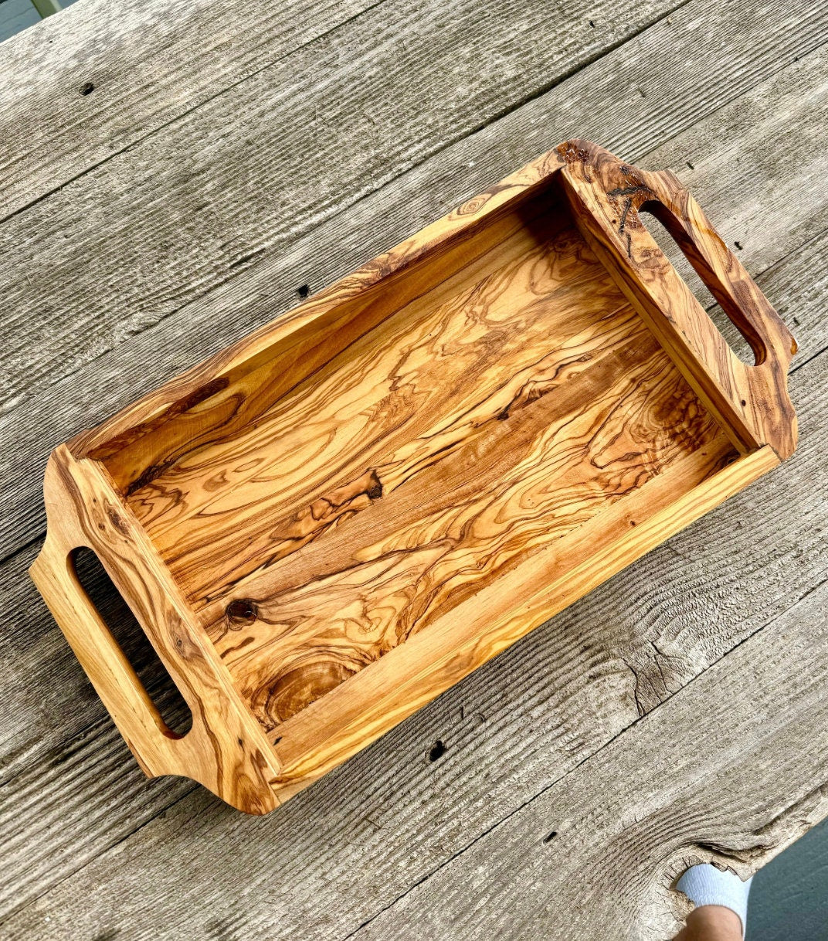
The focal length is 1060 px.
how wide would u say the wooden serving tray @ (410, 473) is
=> 21.3 cm
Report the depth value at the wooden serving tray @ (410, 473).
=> 58.3 cm
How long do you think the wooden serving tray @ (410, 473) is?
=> 41.0 cm
